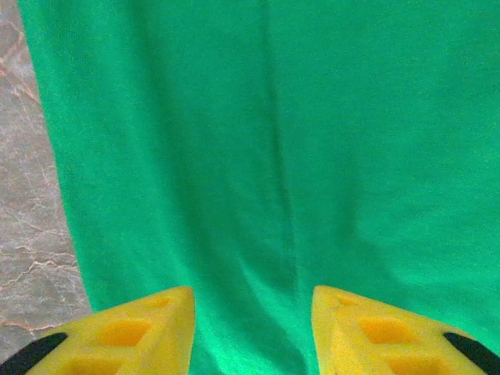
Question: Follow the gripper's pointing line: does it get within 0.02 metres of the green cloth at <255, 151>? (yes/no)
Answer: no

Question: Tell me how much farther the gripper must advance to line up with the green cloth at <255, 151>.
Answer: 3.5 centimetres

